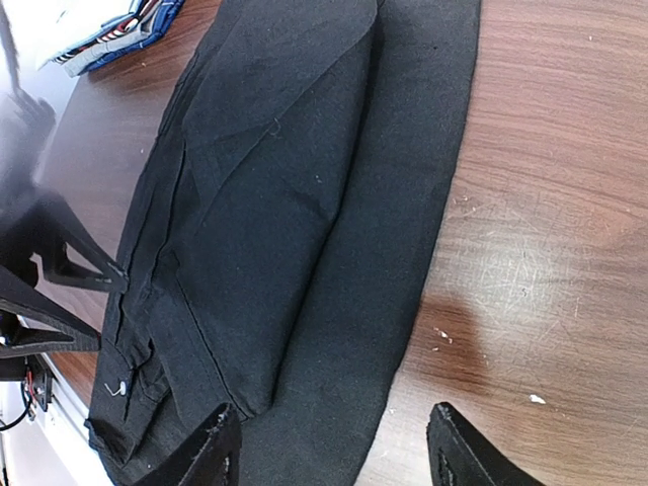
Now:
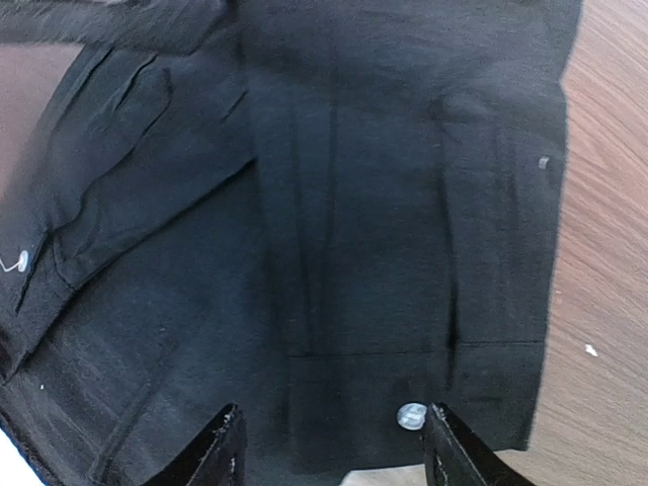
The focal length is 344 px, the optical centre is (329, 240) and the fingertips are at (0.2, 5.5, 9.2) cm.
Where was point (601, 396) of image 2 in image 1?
[562, 437]
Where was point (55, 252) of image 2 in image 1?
[141, 381]
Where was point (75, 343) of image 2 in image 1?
[165, 435]
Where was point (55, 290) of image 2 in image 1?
[145, 404]
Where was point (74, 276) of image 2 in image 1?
[155, 395]
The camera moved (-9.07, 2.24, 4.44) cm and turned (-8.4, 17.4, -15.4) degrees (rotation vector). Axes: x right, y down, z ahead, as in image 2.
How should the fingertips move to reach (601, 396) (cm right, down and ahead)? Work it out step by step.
In image 1: (562, 437)
Lens distortion: too large to triangulate
Depth ≈ 12.2 cm
Right of the camera ≈ 13.7 cm
Down from the camera ≈ 7.8 cm
Offset = (right, down, depth) - fingertips = (13.7, 7.8, 12.2) - (0.2, 5.5, 9.2) = (13.5, 2.3, 3.0) cm
Between the fingers? no
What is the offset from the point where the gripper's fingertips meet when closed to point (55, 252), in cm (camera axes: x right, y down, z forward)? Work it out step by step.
In image 1: (141, 381)
Lens distortion: large, but it has little effect on this depth
Corrected for the turn = (141, 381) rotated by (8.4, -17.4, 15.4) degrees = (-48, 273)
Shift in x = -48 - 55 = -103 px
Pixels from centre = -48 - 329 = -377 px
Depth = (focal length · move right - pixels from centre · move ahead) / shift = (344 · (-9.07) - (-377) · 4.44) / (-103) = (-3120.08 - (-1673.88)) / (-103) = -1446.2 / (-103) = 14.0 cm
Right of the camera ≈ -14.3 cm
Down from the camera ≈ 0.6 cm
Offset = (right, down, depth) - fingertips = (-14.3, 0.6, 14.0) - (0.2, 5.5, 9.2) = (-14.5, -4.9, 4.8) cm
Between the fingers? no
